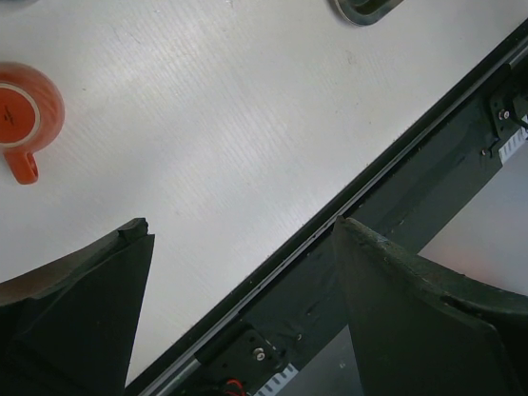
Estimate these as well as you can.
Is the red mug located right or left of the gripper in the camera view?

left

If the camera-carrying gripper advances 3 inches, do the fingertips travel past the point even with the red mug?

no

